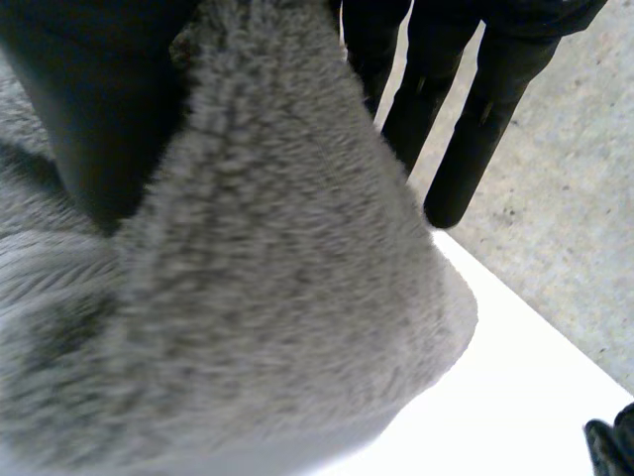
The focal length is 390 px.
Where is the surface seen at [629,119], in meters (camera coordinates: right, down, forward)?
(0.363, -0.132, 0.444)

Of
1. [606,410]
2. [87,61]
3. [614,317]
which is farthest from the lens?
[614,317]

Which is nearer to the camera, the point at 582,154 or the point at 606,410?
the point at 606,410

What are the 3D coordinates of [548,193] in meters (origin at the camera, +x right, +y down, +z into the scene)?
(0.298, -0.052, 0.492)

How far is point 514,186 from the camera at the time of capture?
1.676 ft

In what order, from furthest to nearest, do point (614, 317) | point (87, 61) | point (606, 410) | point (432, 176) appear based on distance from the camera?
point (432, 176) > point (614, 317) > point (606, 410) > point (87, 61)

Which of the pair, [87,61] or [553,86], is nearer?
[87,61]

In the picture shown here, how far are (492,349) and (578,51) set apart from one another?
39.6 centimetres

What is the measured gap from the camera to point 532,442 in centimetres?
22.1

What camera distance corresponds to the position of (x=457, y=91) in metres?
0.54

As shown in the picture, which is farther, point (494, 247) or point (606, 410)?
point (494, 247)

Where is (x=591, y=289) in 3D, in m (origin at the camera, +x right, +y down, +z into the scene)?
(0.340, 0.066, 0.473)

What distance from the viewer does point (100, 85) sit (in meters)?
0.06

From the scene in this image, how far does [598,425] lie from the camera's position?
0.871ft

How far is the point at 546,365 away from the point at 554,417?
0.09m

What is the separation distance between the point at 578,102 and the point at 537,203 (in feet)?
0.42

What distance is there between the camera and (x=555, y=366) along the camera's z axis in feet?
1.18

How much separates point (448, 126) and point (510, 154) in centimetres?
9.3

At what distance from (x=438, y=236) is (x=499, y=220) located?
88mm

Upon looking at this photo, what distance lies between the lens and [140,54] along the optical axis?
0.06 m

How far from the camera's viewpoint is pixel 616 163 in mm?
453

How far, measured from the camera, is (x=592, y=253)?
47.0 cm

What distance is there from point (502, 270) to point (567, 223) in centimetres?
9.6
